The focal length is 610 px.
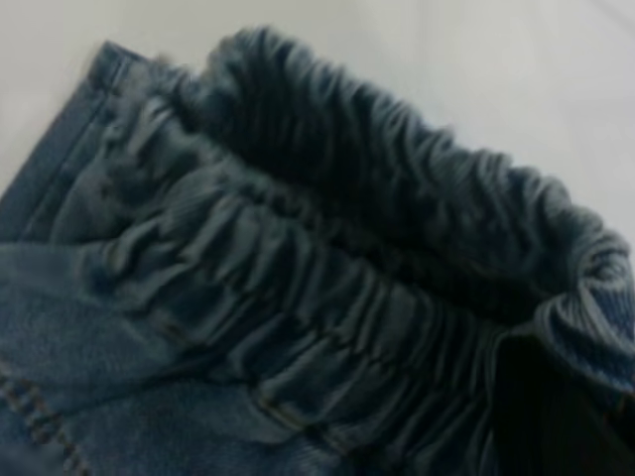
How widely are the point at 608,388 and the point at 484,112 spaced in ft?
0.756

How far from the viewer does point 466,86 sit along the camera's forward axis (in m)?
0.314

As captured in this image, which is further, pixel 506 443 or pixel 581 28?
pixel 581 28

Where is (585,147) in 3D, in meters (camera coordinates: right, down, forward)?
(0.138, -0.052, 0.324)

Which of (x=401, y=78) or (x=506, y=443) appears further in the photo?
(x=401, y=78)

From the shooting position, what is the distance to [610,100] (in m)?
0.331

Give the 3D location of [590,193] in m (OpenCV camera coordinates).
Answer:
(0.139, -0.027, 0.320)

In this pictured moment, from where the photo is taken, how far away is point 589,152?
0.324 meters

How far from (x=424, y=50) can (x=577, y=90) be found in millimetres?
87

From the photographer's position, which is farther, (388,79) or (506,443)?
(388,79)

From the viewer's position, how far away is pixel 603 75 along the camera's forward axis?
0.332 metres

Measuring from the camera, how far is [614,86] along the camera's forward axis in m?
0.333

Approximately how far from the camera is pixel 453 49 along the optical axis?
316 mm

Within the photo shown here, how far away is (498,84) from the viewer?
1.044 ft

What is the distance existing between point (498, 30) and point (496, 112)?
4.6 cm

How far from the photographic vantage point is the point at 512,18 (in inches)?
12.86

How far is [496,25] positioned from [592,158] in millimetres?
87

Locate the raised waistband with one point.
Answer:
(347,289)
